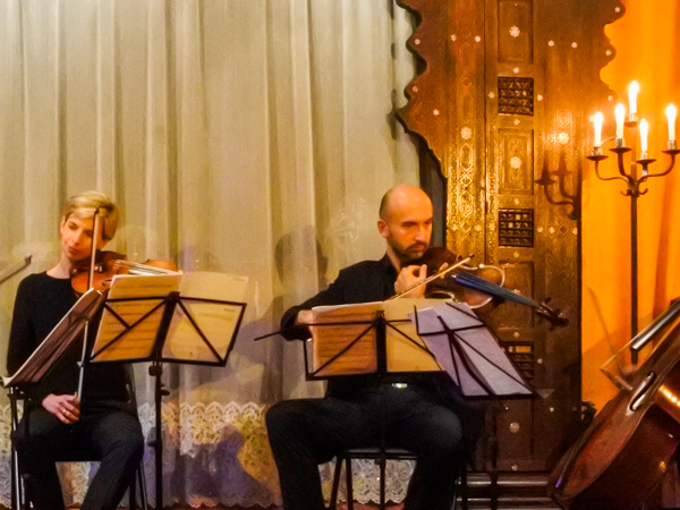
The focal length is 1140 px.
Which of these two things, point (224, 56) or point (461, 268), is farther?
point (224, 56)

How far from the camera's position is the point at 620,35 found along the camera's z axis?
17.6ft

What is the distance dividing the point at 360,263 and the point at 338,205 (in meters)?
0.49

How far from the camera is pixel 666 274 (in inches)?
207

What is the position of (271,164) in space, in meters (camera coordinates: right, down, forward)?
(-0.31, -0.40, 5.11)

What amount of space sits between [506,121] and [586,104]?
379 mm

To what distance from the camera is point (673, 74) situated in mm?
5374

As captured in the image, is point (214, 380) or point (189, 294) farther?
point (214, 380)

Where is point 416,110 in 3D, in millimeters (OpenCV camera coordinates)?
(338, -637, 5044)

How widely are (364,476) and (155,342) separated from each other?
1.65 metres

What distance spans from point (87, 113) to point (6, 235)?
633 millimetres

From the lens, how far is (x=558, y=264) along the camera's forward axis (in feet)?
16.7

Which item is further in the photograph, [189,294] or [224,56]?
[224,56]

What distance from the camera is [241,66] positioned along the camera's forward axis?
16.7ft

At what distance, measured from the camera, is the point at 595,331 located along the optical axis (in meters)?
5.16

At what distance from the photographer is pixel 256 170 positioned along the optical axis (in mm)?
5054

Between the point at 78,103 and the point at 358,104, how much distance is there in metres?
1.24

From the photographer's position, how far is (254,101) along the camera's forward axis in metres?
5.08

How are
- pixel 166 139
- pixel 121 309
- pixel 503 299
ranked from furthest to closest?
pixel 166 139, pixel 503 299, pixel 121 309

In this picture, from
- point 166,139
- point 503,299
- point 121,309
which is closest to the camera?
point 121,309

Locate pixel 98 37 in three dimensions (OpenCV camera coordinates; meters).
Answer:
(-1.06, -0.95, 5.00)

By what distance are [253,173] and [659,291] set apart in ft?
6.40

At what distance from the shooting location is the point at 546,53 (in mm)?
5163
